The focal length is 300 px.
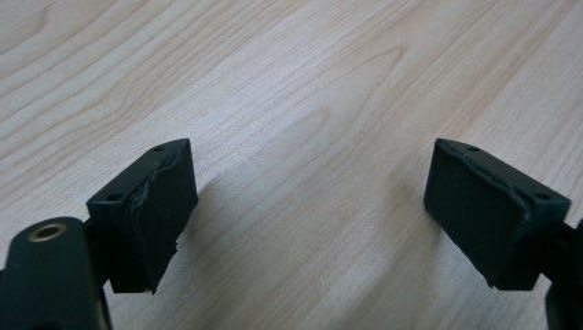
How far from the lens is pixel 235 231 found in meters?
0.097

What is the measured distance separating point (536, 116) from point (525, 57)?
31mm

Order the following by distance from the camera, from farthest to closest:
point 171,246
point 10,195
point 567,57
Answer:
point 567,57
point 10,195
point 171,246

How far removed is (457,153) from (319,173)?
4.4 centimetres

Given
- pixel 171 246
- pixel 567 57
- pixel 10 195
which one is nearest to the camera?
pixel 171 246

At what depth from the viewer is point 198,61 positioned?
126mm

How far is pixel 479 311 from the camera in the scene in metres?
0.088

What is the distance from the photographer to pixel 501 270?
64 mm

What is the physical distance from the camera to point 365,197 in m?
0.103

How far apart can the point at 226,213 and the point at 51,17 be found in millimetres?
127

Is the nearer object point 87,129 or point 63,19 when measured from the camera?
point 87,129

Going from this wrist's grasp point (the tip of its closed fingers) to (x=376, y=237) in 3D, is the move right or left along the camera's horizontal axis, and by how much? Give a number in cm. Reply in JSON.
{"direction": "right", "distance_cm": 2.3}

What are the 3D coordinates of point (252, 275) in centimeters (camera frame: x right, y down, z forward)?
(-1.2, 3.4, 9.2)

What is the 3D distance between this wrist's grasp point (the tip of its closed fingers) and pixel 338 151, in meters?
0.013

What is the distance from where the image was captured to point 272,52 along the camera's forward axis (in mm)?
129

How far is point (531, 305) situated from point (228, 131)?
0.366ft

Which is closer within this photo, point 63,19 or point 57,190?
point 57,190

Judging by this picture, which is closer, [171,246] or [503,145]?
[171,246]

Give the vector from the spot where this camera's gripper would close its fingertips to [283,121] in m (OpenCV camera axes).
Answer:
(-0.008, -0.012, 0.007)

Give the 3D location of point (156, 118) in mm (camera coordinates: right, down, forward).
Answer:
(-52, -18, 115)

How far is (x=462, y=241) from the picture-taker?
0.077m

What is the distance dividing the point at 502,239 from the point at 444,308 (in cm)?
3.7

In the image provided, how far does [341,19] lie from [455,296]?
120mm

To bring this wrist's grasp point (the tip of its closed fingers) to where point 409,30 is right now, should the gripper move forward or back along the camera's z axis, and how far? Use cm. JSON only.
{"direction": "forward", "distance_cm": 2.8}

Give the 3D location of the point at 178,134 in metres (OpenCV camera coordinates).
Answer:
(-0.043, -0.012, 0.112)

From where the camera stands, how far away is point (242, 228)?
0.098 metres

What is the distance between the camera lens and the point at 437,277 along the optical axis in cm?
9.2
